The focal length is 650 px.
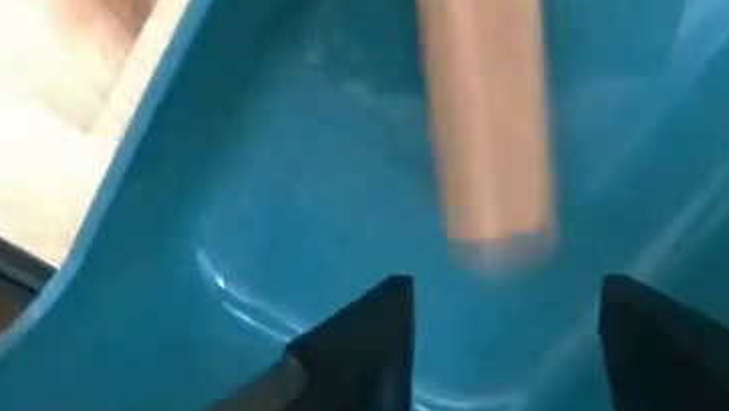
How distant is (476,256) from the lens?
17.3 cm

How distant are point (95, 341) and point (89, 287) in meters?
0.01

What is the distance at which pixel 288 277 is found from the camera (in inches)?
7.26

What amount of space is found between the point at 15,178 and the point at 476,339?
132 mm

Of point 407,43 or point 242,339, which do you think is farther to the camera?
point 242,339

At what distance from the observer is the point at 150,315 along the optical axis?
6.57 inches

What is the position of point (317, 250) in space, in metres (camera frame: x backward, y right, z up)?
(-0.179, -0.012, -0.012)

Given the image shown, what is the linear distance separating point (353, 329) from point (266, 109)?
0.09 m

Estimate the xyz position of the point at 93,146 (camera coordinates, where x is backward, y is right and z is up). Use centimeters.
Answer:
(-17.9, -6.9, 1.6)

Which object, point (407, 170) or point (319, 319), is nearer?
point (407, 170)

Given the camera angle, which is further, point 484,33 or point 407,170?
point 407,170

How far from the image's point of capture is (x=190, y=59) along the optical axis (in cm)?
11.4

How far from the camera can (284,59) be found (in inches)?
6.19

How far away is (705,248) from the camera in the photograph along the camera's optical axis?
0.16 metres

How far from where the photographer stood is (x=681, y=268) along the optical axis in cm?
16.1

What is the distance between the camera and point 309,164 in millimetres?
170

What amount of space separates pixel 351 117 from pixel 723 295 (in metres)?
0.10

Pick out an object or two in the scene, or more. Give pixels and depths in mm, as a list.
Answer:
- tan block [484,59]: 132 mm
